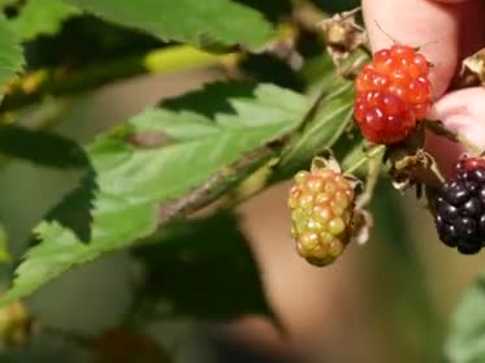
**Need depth of point <271, 151> from the camera.
1. 35.9 inches
2. 17.3 inches
3. 24.9 inches
4. 12.0 inches**
2

**What's the distance from my viewpoint to the green unripe blackberry at <321, 212>?
1. 32.5 inches
2. 15.9 inches**
2

**If I drew a straight line from the black ripe blackberry at <475, 204> to the green unripe blackberry at <321, 212>, how long would it be?
1. 2.4 inches
2. 1.2 inches**
2

**Is the black ripe blackberry at <475, 204> less than 34 inches from the camera?
1. Yes
2. No**
1

**What is the distance between the camera and point <282, 119>?
1. 30.7 inches
2. 18.1 inches**
2

**How far is point <411, 132> from where the picture was taken?
1. 29.1 inches
2. 16.5 inches
3. 9.3 inches
4. 51.4 inches**
2

